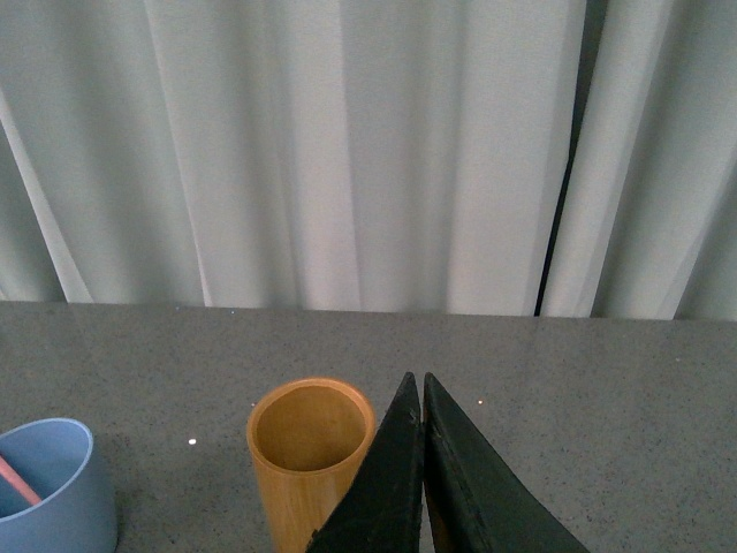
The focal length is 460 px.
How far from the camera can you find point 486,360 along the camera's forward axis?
53.8cm

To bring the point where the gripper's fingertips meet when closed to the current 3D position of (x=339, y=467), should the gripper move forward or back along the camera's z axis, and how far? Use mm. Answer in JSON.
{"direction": "forward", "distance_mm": 157}

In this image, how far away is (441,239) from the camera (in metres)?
0.591

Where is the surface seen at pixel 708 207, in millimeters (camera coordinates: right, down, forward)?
(392, -86, 524)

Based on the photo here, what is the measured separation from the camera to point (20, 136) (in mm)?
517

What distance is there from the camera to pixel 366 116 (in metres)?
0.494

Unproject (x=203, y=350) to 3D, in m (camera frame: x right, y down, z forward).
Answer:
(-0.204, 0.084, 0.562)

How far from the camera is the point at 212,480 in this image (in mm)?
398

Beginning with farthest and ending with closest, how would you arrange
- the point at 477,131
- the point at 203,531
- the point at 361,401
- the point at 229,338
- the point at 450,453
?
the point at 229,338, the point at 477,131, the point at 203,531, the point at 361,401, the point at 450,453

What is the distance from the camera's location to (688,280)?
58.2 cm

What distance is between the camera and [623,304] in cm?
62.4

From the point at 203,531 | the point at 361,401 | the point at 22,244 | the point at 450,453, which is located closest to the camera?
the point at 450,453

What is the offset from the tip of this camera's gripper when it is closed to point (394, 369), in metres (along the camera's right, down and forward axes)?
(0.021, 0.077, 0.426)

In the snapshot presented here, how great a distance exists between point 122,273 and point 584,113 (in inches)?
24.53

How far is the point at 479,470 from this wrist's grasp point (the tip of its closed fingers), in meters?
0.032

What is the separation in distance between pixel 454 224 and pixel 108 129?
42.8cm

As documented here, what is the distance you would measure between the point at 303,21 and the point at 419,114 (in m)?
0.152

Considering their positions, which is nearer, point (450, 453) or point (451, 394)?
point (450, 453)

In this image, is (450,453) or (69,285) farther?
(69,285)

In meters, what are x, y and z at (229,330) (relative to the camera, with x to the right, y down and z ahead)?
(-0.183, 0.063, 0.601)

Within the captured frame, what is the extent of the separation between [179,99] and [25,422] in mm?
370

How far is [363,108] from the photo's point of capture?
0.489 metres

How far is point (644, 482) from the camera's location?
0.390 meters

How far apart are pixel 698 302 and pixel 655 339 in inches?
4.98

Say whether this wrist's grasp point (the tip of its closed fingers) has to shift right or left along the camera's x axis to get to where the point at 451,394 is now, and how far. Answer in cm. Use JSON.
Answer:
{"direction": "right", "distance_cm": 8.0}

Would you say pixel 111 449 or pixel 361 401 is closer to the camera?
pixel 361 401

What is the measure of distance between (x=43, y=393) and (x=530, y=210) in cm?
58.6
